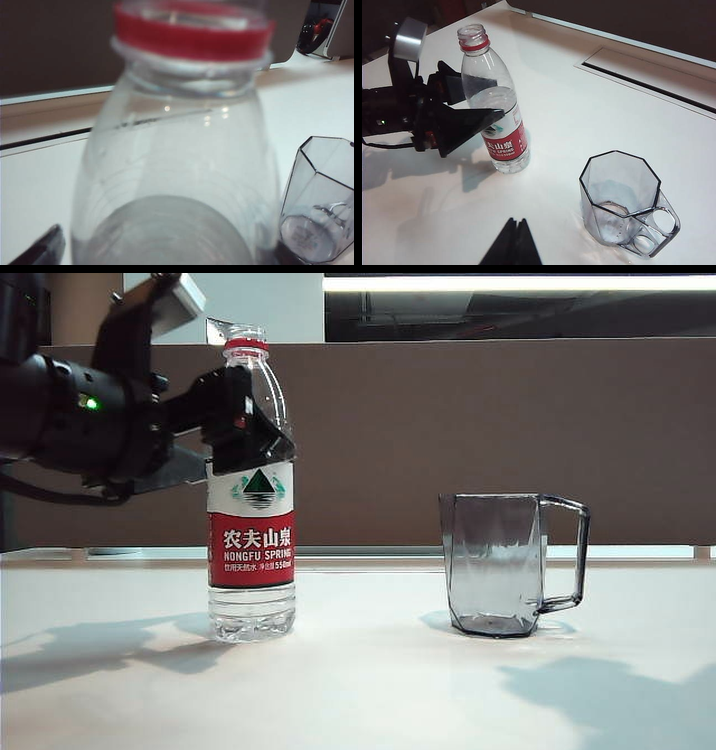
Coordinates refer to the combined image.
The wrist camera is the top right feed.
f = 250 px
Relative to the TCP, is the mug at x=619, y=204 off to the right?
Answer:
yes
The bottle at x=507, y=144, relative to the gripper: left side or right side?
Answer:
I'd say left.
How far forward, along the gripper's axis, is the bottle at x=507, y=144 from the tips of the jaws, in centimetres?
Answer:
Still 22.4 cm.
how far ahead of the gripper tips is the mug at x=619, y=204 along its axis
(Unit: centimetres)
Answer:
About 18.9 cm, forward only.
